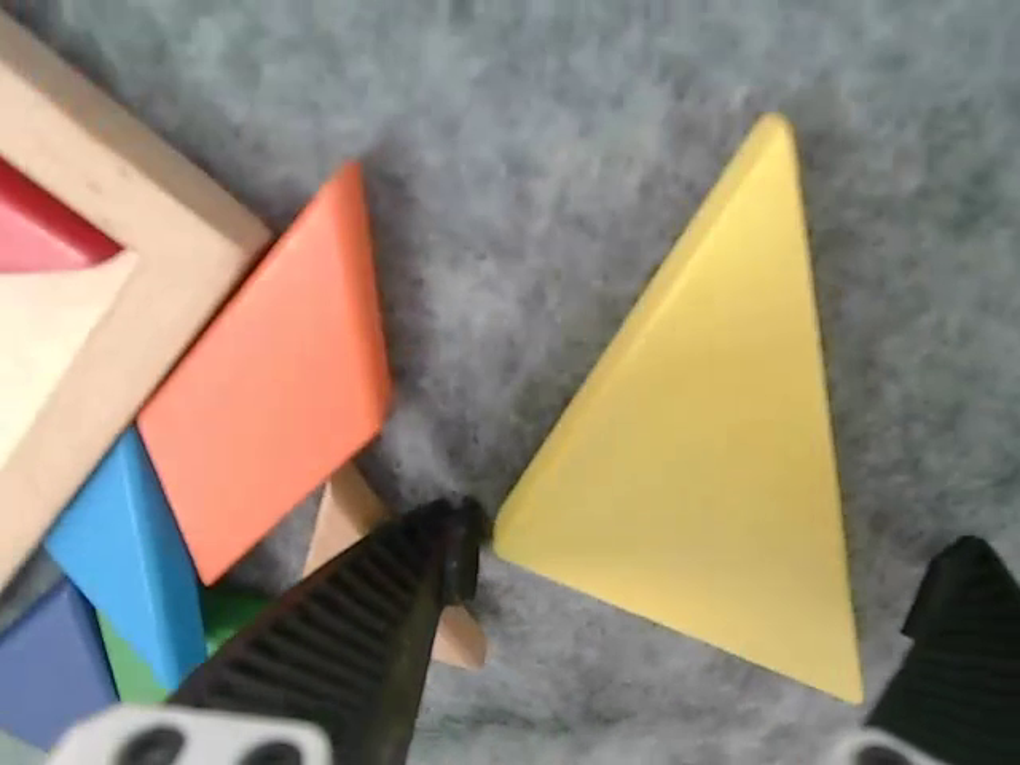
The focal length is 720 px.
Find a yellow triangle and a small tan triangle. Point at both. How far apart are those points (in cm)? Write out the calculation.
Yellow triangle: at (702, 462), depth ≈ 9.7 cm
Small tan triangle: at (346, 520), depth ≈ 11.0 cm
Difference across the image ≈ 5.2 cm
Depth difference = 11.0 − 9.7 = 1.3 cm
Total distance = √(difference across the image² + depth difference²) = √(5.2² + 1.3²) = 5.4 cm
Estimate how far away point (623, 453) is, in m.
0.097
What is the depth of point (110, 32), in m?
0.080
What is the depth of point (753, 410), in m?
0.091
